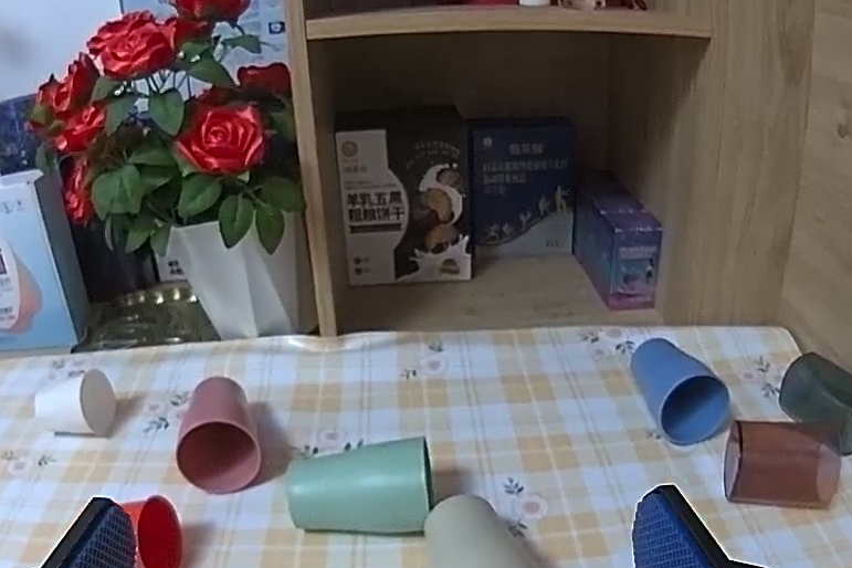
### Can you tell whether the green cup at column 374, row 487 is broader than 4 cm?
yep

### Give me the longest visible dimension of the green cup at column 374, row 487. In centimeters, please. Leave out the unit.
10.6

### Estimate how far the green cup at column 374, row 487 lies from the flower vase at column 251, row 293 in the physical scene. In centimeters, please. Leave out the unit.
33.5

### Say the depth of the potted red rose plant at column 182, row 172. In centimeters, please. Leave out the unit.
63.1

